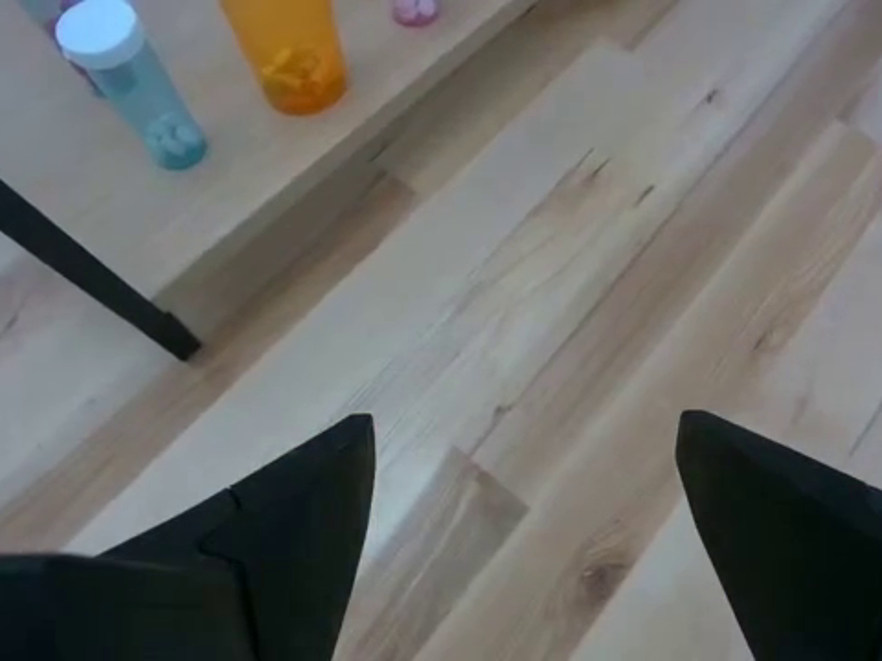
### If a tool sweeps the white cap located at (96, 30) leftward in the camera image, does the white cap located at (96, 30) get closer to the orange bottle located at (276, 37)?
No

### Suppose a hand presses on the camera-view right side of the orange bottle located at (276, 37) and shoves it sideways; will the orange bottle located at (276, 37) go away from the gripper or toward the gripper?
Away from the gripper

